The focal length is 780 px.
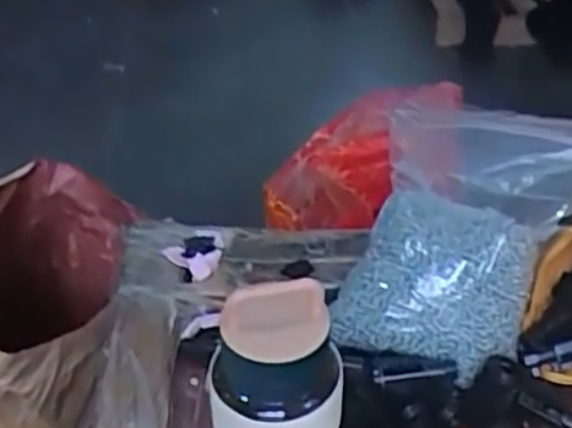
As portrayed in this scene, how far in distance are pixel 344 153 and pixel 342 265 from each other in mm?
341

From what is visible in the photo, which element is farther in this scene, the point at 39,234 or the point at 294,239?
the point at 39,234

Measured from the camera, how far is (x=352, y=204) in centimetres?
90.9

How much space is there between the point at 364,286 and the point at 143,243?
0.201 m

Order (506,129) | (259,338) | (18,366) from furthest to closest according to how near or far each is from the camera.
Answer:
(18,366) → (506,129) → (259,338)

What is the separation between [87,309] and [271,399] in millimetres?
706

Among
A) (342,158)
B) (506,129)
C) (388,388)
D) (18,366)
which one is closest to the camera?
(388,388)

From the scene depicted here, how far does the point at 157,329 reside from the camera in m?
0.553

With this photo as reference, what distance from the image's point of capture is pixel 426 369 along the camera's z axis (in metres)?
0.495

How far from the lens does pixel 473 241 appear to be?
1.667 feet

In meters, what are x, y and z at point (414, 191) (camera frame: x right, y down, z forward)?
(0.093, -0.016, 0.561)

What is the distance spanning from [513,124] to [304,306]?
22.4 centimetres

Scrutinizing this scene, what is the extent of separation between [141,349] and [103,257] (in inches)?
22.09

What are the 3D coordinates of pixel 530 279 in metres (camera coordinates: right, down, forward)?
(0.165, 0.044, 0.521)

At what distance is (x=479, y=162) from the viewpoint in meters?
0.561

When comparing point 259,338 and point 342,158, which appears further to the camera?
point 342,158

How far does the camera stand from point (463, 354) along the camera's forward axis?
0.506m

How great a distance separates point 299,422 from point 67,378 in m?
0.428

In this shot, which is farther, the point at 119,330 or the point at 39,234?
the point at 39,234

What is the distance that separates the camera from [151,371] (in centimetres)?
52.2

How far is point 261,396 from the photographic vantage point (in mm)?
444

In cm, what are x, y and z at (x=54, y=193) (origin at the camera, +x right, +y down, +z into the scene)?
(-31.4, -2.7, 107.4)

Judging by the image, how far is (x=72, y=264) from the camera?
1.099 m
